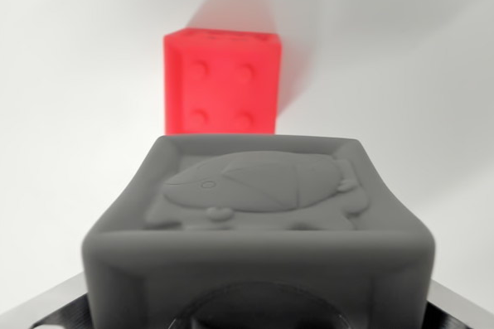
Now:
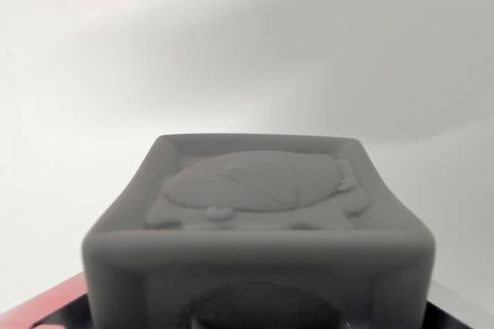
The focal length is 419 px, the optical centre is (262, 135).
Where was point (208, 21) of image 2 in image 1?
[327, 127]
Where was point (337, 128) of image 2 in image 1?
[437, 178]
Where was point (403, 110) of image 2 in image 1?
[485, 154]
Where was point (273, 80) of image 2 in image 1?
[381, 156]
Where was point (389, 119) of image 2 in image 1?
[475, 162]
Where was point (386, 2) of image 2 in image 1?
[455, 83]
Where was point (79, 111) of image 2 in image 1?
hidden
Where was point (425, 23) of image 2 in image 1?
[488, 90]
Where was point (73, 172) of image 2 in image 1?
hidden
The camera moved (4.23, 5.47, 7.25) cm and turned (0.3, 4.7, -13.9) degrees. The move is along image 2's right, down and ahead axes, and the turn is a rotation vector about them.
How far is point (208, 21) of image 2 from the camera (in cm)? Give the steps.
Same point in image 1: (327, 127)
Lens distortion: small
Without the rotation = (327, 127) rotated by (-0.3, -4.7, 13.9) degrees = (292, 141)
Disparity in y = 141 − 21 = 120 px
Pixels from centre = 141 − 135 = 6 px
Depth = (focal length × move down − pixels from centre × move ahead) / disparity = (419 × 5.47 − 6 × 7.25) / 120 = (2291.93 − 43.5) / 120 = 2248.43 / 120 = 18.7 cm
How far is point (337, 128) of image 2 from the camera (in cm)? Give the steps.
Same point in image 1: (437, 178)
Lens distortion: small
Without the rotation = (437, 178) rotated by (-0.3, -4.7, 13.9) degrees = (383, 215)
Disparity in y = 215 − 128 = 87 px
Pixels from centre = 215 − 135 = 80 px
Depth = (focal length × move down − pixels from centre × move ahead) / disparity = (419 × 5.47 − 80 × 7.25) / 87 = (2291.93 − 580) / 87 = 1711.93 / 87 = 19.7 cm
